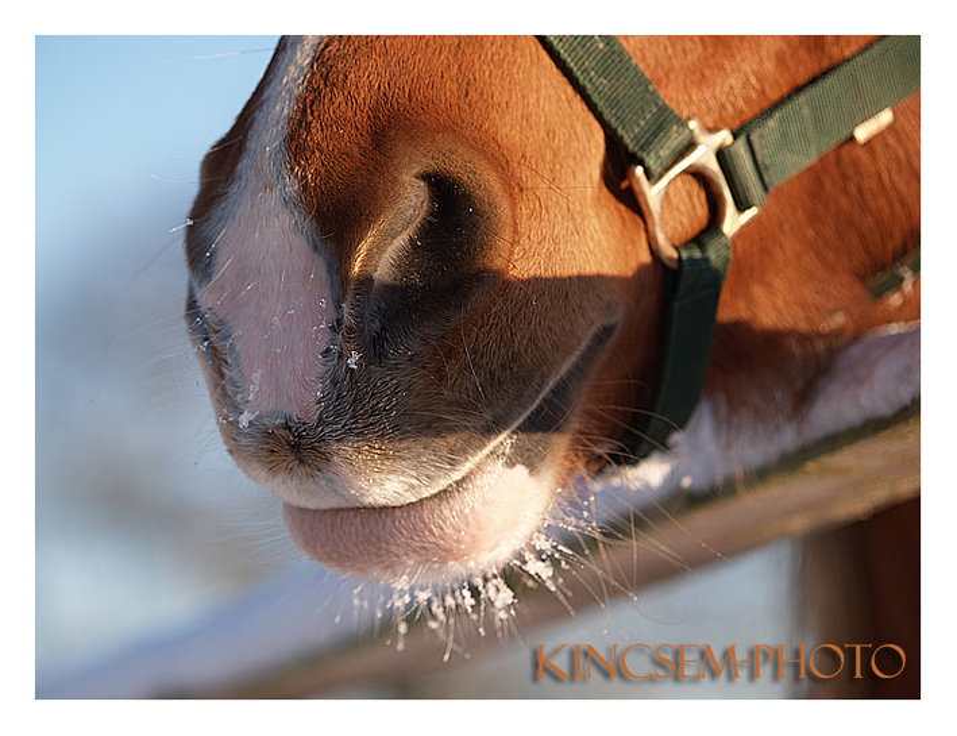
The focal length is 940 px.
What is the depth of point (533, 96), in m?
0.333
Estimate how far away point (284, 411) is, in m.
0.315
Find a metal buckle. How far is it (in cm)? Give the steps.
Position in the image: (706, 174)
Edges: (651, 245), (730, 131)
Apparent size = sqrt((730 - 651)**2 + (245 - 131)**2) = 139 px
Physical size ~ 5.5 cm
Distance = focal length * physical size / apparent size = 940 * 5.5 / 139 = 37.2 cm
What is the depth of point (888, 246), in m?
0.464
